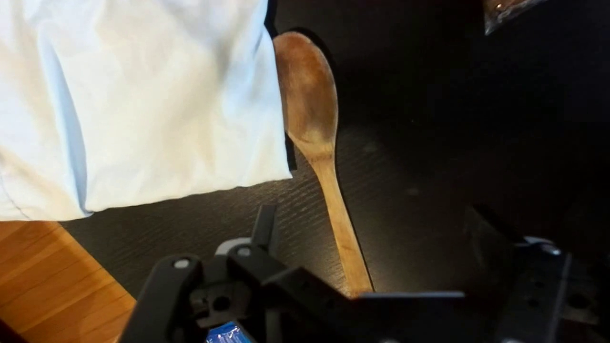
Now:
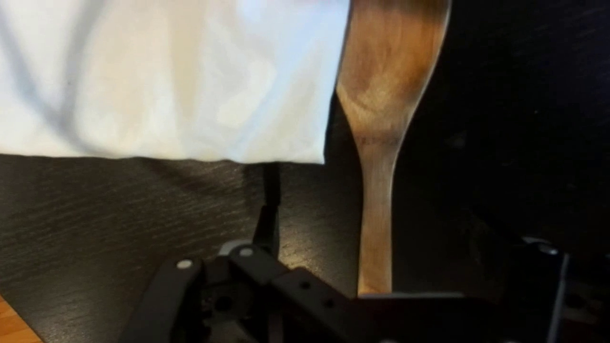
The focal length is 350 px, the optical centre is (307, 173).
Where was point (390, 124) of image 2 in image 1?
[324, 147]
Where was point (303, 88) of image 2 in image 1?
[267, 141]
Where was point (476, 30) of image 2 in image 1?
[358, 87]
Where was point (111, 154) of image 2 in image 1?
[178, 195]
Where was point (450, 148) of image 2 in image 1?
[366, 153]
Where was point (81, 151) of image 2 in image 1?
[162, 197]
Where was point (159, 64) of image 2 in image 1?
[194, 146]
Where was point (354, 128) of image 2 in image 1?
[305, 154]
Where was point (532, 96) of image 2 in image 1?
[404, 113]
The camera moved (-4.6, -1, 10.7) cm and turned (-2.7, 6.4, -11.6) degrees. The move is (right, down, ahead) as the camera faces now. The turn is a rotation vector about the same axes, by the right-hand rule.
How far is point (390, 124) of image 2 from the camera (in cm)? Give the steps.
In image 1: (324, 147)
Lens distortion: small
With the camera's turn undone = (324, 147) rotated by (2.7, -6.4, 11.6) degrees = (292, 130)
Shift in x = 292 − 390 = -98 px
Pixels from centre = 292 − 307 = -15 px
Depth = (focal length × move right − pixels from centre × move ahead) ÷ shift = (350 × (-4.6) − (-15) × 10.7) ÷ (-98) = (-1610 − (-160.5)) ÷ (-98) = -1449.5 ÷ (-98) = 14.8 cm
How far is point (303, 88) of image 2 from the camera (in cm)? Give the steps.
In image 1: (267, 141)
Lens distortion: small
With the camera's turn undone = (267, 141) rotated by (2.7, -6.4, 11.6) degrees = (236, 112)
Shift in x = 236 − 303 = -67 px
Pixels from centre = 236 − 307 = -71 px
Depth = (focal length × move right − pixels from centre × move ahead) ÷ shift = (350 × (-4.6) − (-71) × 10.7) ÷ (-67) = (-1610 − (-759.7)) ÷ (-67) = -850.3 ÷ (-67) = 12.7 cm
